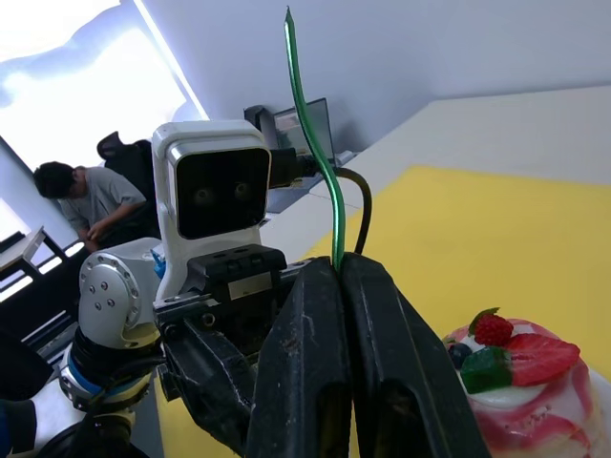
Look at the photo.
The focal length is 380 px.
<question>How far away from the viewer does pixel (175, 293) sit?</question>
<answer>The camera is 0.171 m from pixel (175, 293).</answer>
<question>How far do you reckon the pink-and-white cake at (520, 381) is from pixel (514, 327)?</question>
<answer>It comes to 0.040 m.</answer>
